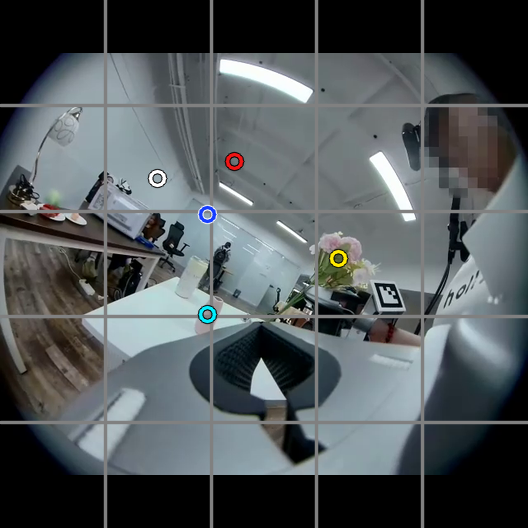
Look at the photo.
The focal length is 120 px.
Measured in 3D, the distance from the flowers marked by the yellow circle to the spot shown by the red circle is 462 cm.
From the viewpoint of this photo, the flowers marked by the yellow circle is 20 cm away.
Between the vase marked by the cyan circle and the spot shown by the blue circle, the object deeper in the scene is the spot shown by the blue circle.
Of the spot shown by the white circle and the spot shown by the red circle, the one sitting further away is the spot shown by the red circle.
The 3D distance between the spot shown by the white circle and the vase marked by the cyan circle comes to 380 cm.
